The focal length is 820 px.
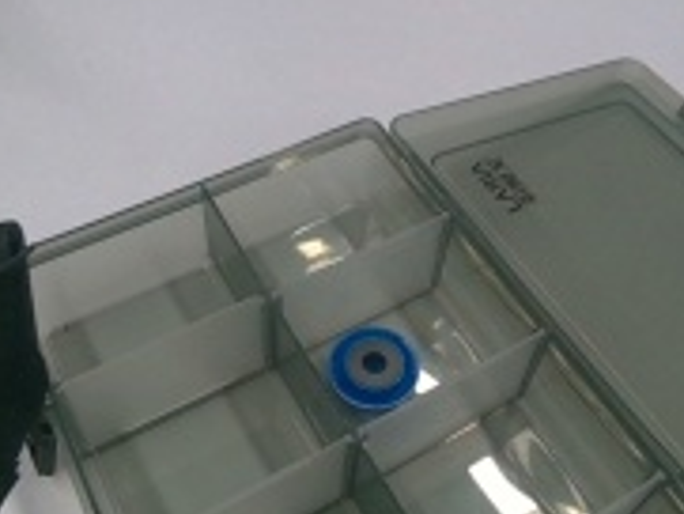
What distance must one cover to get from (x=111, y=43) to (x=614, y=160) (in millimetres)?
222

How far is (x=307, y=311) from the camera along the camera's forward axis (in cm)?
25.6

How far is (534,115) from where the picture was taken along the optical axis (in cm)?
32.2

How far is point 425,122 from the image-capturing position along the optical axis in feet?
0.98

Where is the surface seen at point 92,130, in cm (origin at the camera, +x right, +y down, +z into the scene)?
(-10.1, -5.1, 33.1)

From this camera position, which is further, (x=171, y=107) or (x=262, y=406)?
(x=171, y=107)

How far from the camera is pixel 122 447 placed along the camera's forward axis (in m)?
0.25

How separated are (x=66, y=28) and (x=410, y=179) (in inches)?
7.44

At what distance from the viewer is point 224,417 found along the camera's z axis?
260 millimetres

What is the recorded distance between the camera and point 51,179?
315 millimetres

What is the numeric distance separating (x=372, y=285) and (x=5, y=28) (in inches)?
8.64

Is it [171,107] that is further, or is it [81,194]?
[171,107]

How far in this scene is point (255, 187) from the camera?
0.904ft

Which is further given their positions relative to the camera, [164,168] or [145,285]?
[164,168]

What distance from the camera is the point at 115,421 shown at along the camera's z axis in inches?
9.63

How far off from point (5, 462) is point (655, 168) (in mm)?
289

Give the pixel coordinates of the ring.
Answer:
[379,368]

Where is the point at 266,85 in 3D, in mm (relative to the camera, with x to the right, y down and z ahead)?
(-33, -75, 352)
